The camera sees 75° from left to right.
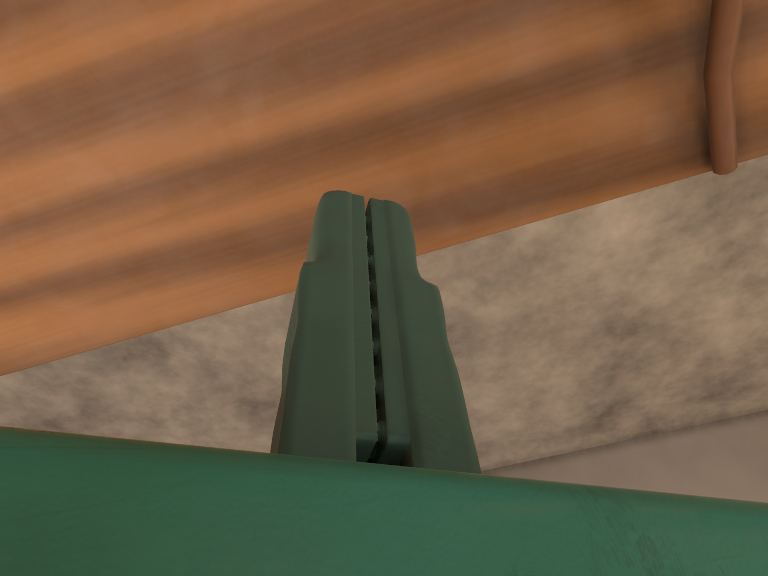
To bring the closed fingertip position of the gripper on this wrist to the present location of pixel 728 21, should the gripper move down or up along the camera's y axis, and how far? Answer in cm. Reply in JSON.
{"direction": "up", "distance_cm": 8.8}

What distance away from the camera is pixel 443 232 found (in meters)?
0.30

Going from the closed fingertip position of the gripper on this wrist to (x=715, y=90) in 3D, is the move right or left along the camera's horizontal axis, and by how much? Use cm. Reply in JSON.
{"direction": "right", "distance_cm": 16.7}

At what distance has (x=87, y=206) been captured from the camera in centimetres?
27.9

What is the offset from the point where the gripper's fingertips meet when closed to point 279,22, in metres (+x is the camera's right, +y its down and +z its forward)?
(-0.039, -0.094, 0.082)

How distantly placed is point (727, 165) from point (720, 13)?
86 mm

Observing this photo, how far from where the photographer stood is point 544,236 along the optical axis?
4.075 ft

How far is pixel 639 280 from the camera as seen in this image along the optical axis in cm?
134.7

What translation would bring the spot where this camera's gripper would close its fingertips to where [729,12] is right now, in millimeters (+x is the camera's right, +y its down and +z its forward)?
(155, -91, 67)

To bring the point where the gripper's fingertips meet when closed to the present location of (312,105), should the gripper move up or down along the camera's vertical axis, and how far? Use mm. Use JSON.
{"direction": "up", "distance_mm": 66}

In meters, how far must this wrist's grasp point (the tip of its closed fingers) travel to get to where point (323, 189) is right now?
0.14

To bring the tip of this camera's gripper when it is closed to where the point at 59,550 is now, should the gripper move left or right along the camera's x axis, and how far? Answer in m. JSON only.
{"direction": "left", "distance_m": 0.016}

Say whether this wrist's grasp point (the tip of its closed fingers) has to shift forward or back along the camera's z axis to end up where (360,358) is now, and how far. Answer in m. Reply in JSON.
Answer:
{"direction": "back", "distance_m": 0.065}

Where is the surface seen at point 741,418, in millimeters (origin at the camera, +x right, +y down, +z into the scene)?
(1263, 461, 1755)

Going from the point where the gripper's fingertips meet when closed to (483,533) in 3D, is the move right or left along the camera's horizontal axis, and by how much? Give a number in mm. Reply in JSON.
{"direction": "right", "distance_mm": 18}

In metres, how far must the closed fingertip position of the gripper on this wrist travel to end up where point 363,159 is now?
0.13

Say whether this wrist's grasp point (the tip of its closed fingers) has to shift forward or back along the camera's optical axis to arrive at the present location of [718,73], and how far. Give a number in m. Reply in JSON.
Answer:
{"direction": "forward", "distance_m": 0.087}

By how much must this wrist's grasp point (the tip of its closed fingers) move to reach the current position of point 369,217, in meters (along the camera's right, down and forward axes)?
(0.005, 0.010, -0.027)
